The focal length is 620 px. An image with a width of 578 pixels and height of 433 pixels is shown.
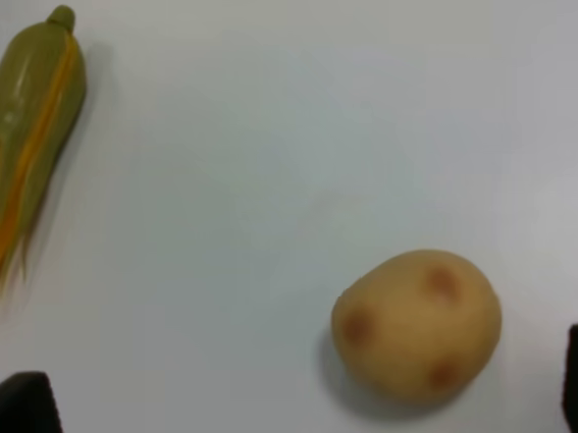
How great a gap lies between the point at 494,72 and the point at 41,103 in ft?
0.812

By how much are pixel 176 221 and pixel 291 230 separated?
7.2 centimetres

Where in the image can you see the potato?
(418, 324)

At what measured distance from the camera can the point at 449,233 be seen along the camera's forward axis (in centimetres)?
29.1

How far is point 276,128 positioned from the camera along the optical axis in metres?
0.338

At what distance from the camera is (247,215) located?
32.6 centimetres

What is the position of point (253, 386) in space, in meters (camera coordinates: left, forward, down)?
(0.017, 0.300, 0.082)

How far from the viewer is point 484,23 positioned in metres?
0.332

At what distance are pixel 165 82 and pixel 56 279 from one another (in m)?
0.135

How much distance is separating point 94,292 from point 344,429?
6.16 inches

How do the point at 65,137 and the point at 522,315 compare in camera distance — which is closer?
the point at 522,315

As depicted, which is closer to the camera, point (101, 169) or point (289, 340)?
point (289, 340)

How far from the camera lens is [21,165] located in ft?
1.137

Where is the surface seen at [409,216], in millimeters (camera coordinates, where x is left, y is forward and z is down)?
(-58, 300, 0)

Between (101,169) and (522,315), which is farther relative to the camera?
(101,169)

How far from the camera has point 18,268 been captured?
354mm

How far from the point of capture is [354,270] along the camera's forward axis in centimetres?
29.7

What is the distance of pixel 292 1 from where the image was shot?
370 millimetres
